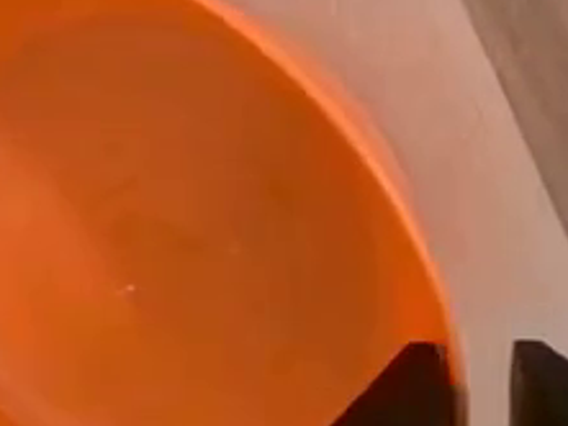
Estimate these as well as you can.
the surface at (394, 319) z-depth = 12.7 cm
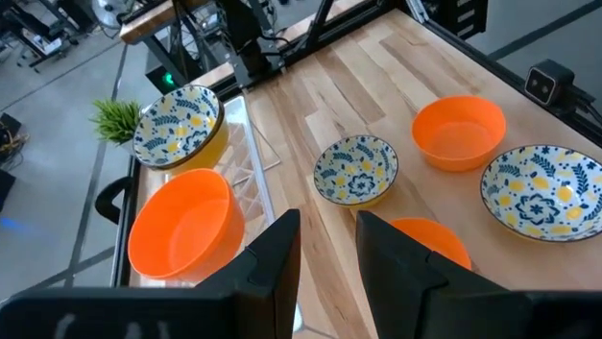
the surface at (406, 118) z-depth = 54.5 cm
